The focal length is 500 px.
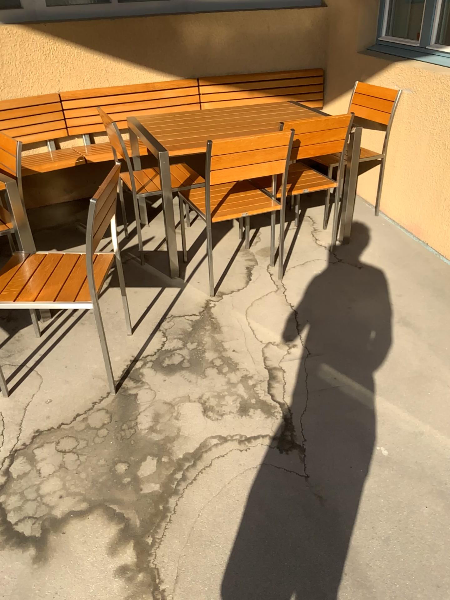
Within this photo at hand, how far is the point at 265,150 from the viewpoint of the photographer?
8.07 ft

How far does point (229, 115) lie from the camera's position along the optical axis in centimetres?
330

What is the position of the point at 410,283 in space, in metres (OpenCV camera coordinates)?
(1.04, -0.08, 2.83)

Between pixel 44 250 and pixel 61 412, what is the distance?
59.2 inches

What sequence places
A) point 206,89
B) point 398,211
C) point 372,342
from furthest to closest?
point 206,89
point 398,211
point 372,342

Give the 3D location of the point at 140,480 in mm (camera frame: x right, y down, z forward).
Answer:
(-295, 630, 1736)

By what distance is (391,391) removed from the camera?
81.9 inches

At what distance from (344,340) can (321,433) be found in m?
0.63

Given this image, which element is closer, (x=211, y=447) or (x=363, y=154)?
(x=211, y=447)

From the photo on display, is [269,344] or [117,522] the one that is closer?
[117,522]

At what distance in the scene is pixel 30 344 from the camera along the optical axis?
2414mm

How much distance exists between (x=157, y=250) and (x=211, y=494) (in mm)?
1911

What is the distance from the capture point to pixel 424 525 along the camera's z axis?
1.56m

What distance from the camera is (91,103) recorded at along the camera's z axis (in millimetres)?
3756

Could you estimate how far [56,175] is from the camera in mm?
3871

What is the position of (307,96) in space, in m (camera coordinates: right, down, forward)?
(0.69, -1.71, 4.25)

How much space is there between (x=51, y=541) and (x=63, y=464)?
0.30 metres

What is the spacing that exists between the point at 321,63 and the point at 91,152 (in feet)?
6.81

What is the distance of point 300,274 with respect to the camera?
9.75ft

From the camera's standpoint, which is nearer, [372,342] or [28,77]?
[372,342]

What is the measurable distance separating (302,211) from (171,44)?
5.37 feet

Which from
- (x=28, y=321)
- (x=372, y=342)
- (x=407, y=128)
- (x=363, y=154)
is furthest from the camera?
(x=363, y=154)

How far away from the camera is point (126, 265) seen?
3137 millimetres
